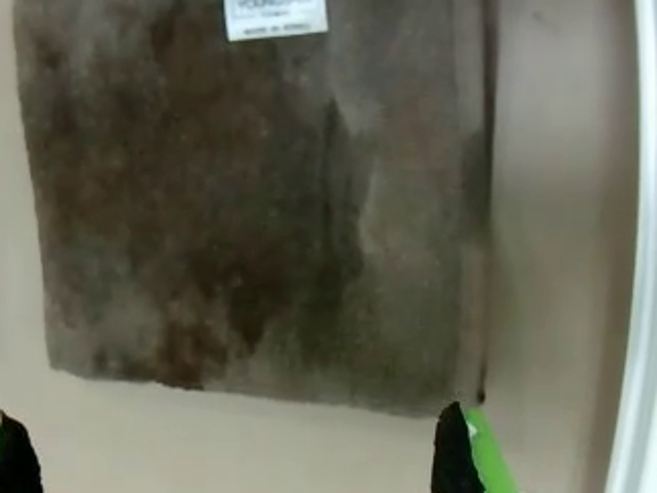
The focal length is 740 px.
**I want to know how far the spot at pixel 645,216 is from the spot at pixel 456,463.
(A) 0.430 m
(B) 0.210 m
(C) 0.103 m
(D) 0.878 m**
C

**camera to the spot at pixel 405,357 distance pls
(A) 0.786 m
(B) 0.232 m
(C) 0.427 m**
B

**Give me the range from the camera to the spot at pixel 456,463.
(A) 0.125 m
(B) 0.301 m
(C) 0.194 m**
A

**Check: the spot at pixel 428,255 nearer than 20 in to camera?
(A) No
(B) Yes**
B

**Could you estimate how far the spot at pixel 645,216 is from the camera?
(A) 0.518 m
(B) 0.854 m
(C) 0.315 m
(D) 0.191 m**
D

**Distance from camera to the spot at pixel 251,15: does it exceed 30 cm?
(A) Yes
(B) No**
B

